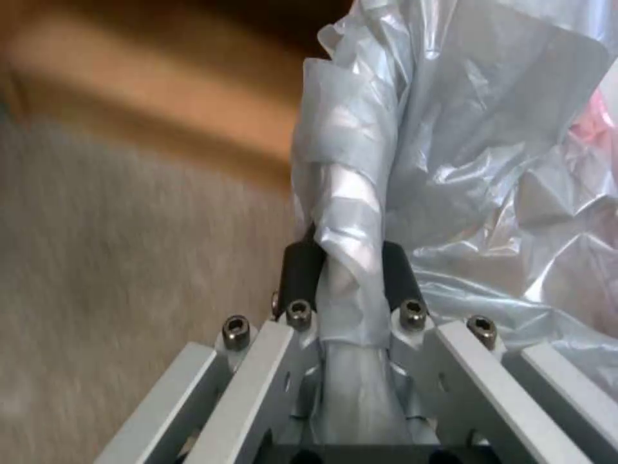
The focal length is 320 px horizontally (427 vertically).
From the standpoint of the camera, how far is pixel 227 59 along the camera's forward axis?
43.3cm

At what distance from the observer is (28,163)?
13.73 inches

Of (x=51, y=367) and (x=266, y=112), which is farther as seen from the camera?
(x=266, y=112)

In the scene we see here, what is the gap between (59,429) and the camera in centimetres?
26.8

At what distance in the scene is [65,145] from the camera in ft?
1.22

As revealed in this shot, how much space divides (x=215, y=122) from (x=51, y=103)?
0.19 meters

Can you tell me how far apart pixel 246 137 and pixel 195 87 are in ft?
0.27

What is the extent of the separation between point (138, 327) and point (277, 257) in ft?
0.55

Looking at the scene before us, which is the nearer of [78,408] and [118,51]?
[78,408]

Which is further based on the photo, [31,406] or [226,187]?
[226,187]

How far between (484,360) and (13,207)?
0.44 m

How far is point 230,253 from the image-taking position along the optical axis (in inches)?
15.24

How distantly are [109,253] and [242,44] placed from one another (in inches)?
11.06

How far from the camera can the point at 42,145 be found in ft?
1.19

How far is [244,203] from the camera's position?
41.6 centimetres

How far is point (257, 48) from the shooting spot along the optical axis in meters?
0.47

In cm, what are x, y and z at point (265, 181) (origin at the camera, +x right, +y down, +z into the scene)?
(-5.8, -5.0, 41.2)

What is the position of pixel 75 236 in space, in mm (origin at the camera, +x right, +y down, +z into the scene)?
(-253, 3, 335)

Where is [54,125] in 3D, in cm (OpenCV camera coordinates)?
(-31.0, -9.7, 37.6)

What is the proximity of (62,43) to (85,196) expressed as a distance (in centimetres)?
13.2

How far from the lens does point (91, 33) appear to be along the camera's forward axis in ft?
1.21
